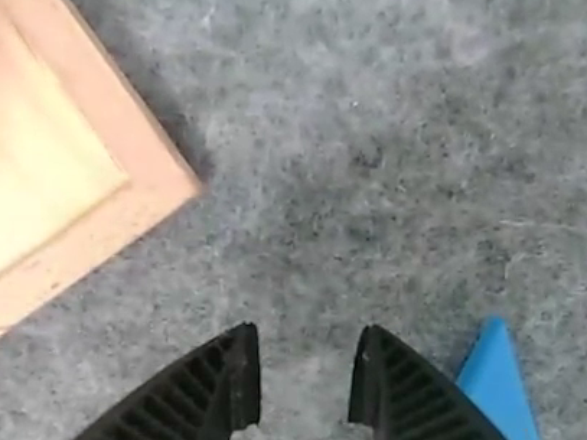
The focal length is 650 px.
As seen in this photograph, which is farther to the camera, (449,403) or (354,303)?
(354,303)

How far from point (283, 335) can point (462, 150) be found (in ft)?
0.186

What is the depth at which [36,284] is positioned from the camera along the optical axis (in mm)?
138

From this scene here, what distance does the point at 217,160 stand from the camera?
0.142m

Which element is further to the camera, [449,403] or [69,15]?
[69,15]

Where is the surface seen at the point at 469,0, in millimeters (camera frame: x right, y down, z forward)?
(37, -46, 139)

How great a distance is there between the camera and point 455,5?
5.48 inches

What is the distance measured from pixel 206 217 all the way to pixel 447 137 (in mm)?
55

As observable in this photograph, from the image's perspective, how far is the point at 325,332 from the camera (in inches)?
5.77

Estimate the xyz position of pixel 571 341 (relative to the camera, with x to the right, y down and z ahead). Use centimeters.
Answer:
(6.3, 2.8, 14.9)

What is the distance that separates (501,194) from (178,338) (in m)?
0.078

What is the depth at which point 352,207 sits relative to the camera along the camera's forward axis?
0.144 m

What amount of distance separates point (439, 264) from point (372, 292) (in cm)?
1.6

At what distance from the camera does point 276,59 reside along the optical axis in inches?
5.49

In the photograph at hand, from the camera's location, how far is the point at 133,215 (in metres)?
0.136

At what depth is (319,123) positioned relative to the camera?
0.463 feet

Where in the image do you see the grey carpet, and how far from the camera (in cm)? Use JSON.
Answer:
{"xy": [486, 114], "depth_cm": 14.2}

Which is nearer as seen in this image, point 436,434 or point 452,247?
point 436,434
